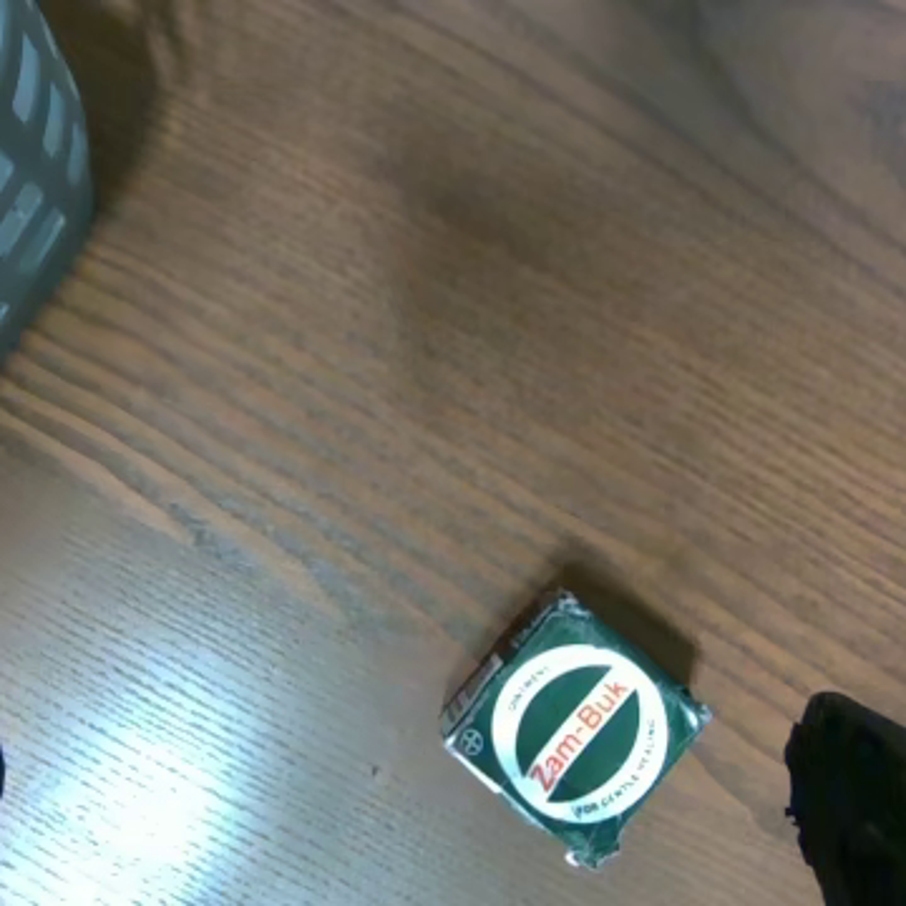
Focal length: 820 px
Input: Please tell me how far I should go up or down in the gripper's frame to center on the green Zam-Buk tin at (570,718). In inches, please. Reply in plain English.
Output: It's 4.6 inches down.
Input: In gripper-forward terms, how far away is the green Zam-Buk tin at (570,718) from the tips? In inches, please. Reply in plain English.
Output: Approx. 5.0 inches.
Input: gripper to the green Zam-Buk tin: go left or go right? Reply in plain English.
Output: That's right.
